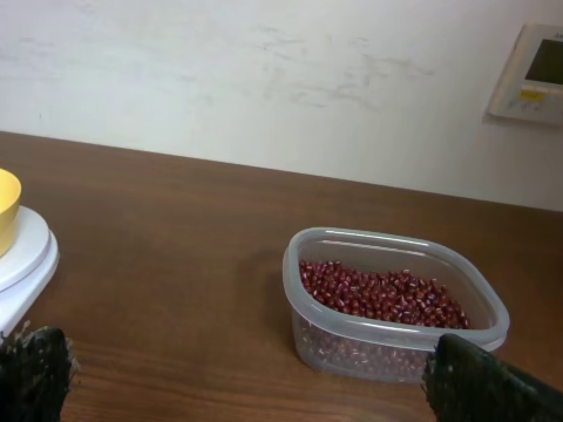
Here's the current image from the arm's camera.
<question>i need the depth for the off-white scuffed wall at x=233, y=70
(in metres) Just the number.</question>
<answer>0.553</answer>
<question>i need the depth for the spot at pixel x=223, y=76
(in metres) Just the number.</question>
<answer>0.557</answer>
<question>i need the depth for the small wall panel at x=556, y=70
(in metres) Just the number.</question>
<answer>0.561</answer>
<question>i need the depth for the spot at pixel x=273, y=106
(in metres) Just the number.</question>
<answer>0.580</answer>
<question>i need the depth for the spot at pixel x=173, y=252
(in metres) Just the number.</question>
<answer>0.394</answer>
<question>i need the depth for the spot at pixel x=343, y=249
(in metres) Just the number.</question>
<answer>0.342</answer>
